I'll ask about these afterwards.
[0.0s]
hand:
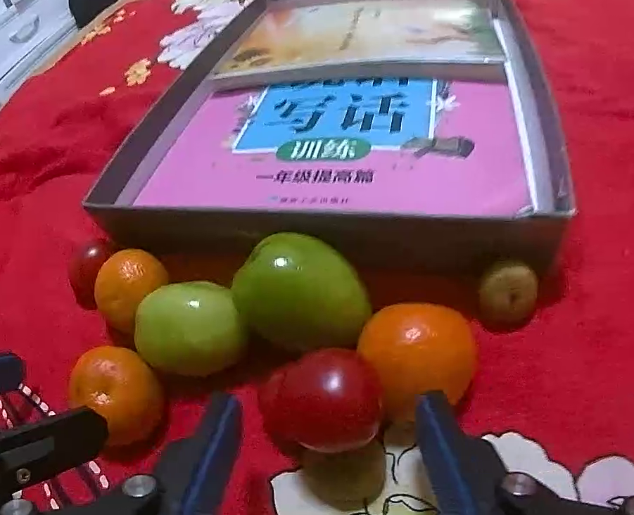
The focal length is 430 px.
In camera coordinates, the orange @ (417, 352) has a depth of 0.128 m.
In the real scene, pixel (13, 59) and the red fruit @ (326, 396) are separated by 1.541 m, point to point.
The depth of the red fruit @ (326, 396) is 0.111 m.
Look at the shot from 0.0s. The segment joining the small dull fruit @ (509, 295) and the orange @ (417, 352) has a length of 0.044 m.
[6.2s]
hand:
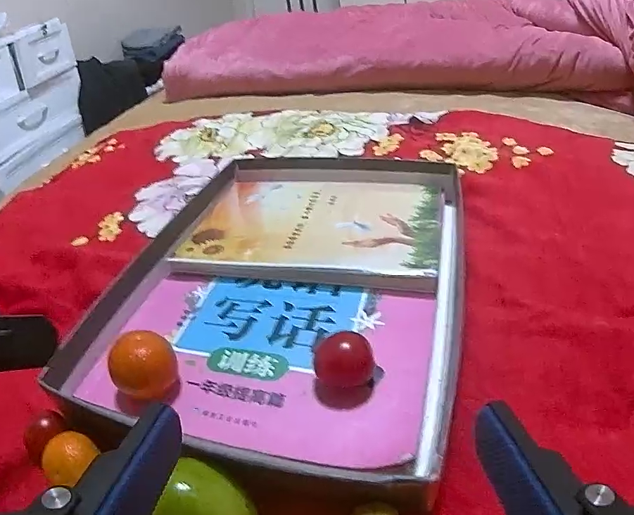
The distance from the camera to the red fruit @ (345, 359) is 0.212 m.
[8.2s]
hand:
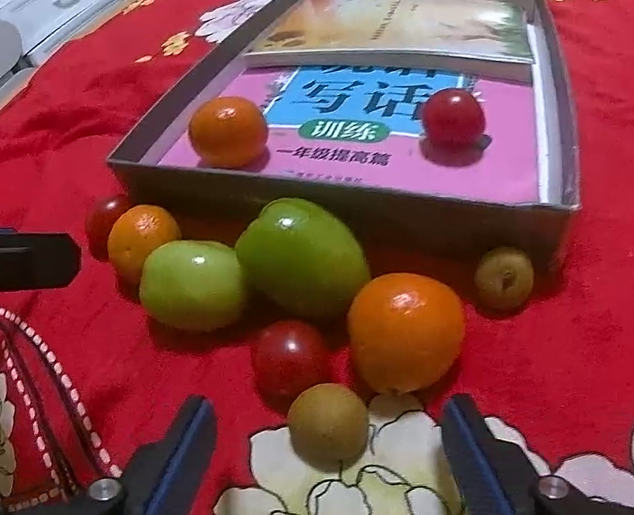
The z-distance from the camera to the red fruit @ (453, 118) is 0.189 m.
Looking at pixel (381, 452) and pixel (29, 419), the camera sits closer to pixel (381, 452).
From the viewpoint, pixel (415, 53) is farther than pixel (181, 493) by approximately 0.169 m.
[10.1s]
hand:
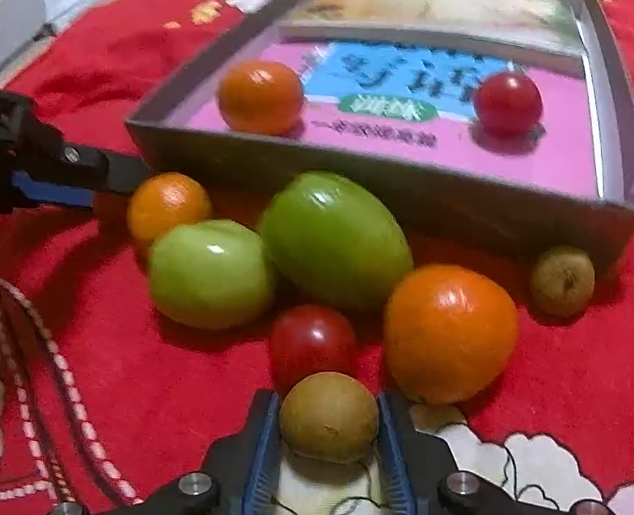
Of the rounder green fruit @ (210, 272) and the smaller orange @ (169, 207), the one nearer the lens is the rounder green fruit.
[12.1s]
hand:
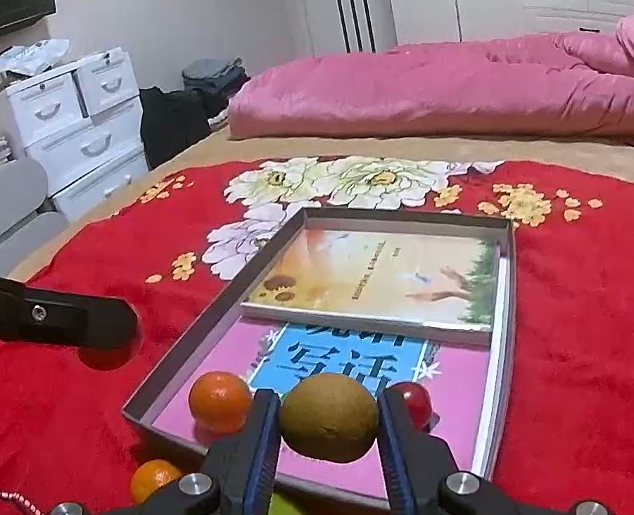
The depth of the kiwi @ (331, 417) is 0.103 m.
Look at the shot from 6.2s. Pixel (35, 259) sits 0.374 m from the camera.
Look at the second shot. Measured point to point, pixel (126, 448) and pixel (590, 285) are 0.286 m apart.
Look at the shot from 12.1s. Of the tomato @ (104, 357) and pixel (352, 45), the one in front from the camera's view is the tomato @ (104, 357).
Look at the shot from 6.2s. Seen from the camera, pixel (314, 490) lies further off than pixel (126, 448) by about 0.079 m.
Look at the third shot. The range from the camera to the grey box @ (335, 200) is 0.166 m.
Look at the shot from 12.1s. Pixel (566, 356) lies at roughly 0.256 m from the camera.
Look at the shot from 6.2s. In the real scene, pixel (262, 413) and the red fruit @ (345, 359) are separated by 0.053 m, point to point.
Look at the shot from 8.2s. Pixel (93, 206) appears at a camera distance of 0.212 m.
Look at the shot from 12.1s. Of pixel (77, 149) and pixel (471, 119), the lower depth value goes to pixel (471, 119).
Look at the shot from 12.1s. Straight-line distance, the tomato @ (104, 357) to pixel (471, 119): 0.704 m.
